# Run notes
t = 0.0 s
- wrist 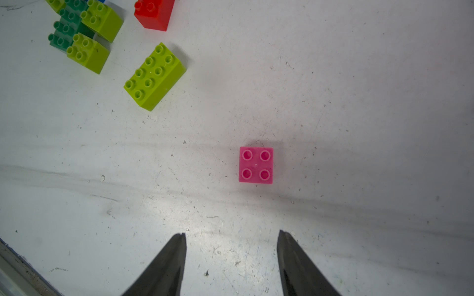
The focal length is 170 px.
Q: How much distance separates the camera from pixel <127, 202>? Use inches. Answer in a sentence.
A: Pixel <127, 202> sits about 7.7 inches away.
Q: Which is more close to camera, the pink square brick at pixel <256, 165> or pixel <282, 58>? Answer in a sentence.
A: The pink square brick at pixel <256, 165> is closer to the camera.
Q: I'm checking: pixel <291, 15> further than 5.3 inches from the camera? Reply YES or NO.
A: YES
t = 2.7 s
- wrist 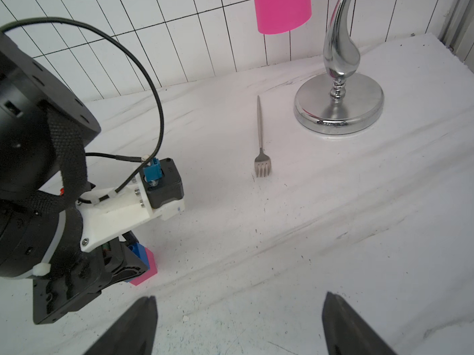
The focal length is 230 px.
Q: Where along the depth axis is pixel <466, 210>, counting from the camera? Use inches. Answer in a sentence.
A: The depth is 10.4 inches.
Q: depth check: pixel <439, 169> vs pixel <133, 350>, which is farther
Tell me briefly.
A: Probably pixel <439, 169>.
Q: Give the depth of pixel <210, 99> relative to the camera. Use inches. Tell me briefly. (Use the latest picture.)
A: Roughly 20.7 inches from the viewpoint.
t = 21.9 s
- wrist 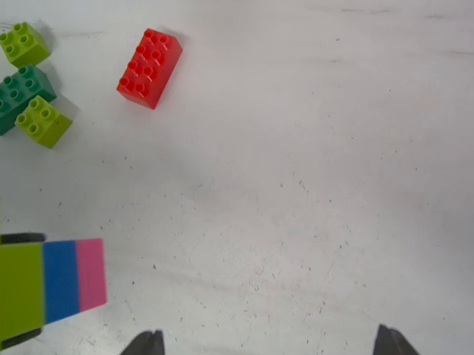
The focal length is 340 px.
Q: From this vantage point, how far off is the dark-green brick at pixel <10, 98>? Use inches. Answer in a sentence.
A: It's roughly 13.0 inches from the lens.
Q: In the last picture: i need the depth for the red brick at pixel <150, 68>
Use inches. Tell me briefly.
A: 12.1 inches from the camera.
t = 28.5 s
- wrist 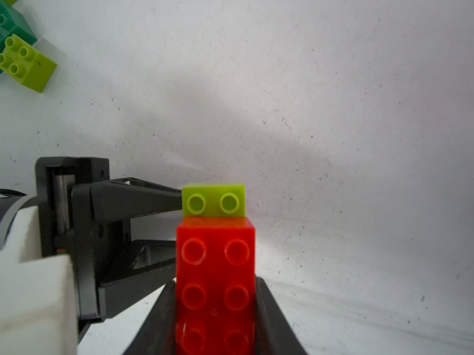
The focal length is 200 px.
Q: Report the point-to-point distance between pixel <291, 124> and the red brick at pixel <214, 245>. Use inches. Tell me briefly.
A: Just about 5.2 inches.
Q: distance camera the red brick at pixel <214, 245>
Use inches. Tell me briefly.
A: Approximately 3.1 inches.
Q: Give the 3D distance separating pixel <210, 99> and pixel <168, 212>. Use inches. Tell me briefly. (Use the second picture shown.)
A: Close to 14.5 inches.
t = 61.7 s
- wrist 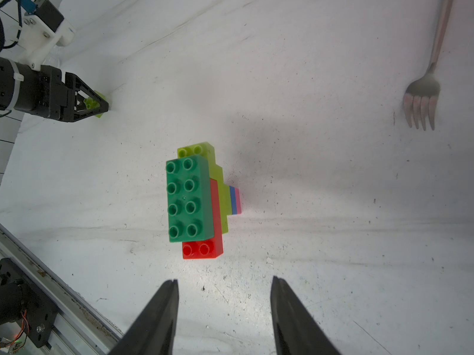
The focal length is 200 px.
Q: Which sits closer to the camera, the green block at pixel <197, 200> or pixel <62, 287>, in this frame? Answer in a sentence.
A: The green block at pixel <197, 200> is the nearer one.
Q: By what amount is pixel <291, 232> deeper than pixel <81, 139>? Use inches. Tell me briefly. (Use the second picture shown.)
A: Around 6.4 inches deeper.
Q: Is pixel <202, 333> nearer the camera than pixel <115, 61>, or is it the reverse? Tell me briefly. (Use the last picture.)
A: Pixel <202, 333>, it seems.
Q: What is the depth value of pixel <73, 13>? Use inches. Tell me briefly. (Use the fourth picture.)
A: Estimated at 6.7 inches.
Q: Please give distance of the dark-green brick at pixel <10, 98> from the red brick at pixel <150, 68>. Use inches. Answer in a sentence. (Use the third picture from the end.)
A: That's roughly 5.3 inches.
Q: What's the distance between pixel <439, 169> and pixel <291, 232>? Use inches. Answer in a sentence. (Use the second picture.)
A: I'd say 8.5 inches.
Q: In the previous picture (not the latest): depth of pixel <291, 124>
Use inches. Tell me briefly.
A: Looks like 7.0 inches.
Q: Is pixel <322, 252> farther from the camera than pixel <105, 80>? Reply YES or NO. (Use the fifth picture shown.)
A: NO
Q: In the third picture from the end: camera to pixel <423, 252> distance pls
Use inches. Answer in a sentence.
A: It's roughly 10.0 inches from the lens.
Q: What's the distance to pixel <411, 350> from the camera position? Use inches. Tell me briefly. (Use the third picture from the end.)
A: Around 3.2 inches.
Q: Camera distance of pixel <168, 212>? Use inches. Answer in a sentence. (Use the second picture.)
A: It's roughly 8.5 inches from the lens.
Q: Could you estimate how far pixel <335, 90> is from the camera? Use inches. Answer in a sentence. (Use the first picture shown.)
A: I'd say 6.7 inches.
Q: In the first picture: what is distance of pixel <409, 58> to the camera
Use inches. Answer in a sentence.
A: The depth is 6.4 inches.
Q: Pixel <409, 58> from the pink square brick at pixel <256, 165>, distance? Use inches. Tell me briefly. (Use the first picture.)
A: Roughly 7.1 inches.
